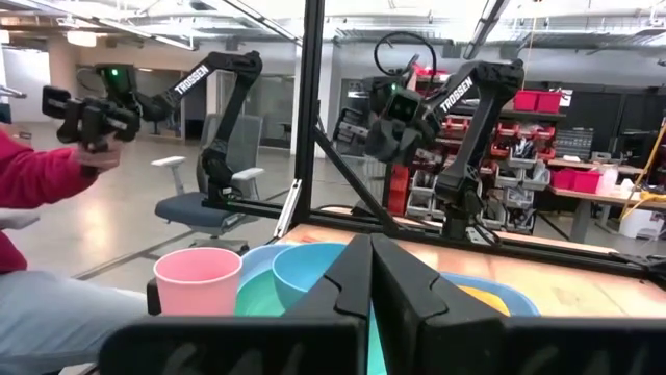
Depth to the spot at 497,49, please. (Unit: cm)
430.3
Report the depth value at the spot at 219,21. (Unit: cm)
467.6
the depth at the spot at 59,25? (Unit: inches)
183.0
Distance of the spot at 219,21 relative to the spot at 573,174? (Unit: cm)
463.8
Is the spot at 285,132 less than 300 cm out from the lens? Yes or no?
no
